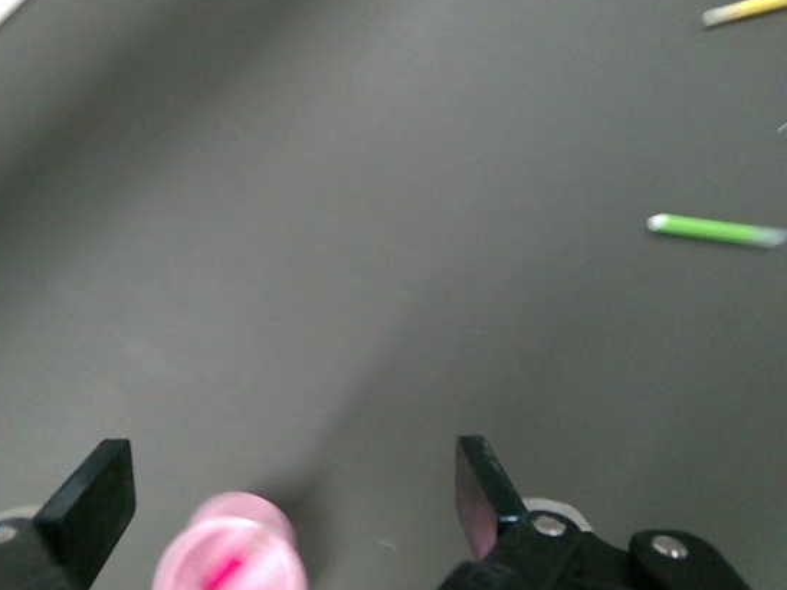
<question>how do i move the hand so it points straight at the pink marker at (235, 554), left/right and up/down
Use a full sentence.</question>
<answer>The gripper is lined up with the pink marker at (235, 554) once it moves 6.0 centimeters to the left and 17.2 centimeters down.</answer>
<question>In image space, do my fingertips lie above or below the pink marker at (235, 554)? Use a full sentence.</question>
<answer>In the image, the fingertips are above the pink marker at (235, 554).</answer>
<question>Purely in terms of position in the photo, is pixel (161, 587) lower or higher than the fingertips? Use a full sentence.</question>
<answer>In the photo, pixel (161, 587) appears lower than the fingertips.</answer>
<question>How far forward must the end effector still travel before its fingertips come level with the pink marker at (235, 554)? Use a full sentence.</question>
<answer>The gripper's remaining advance to be level with the pink marker at (235, 554) is 22.6 centimeters.</answer>
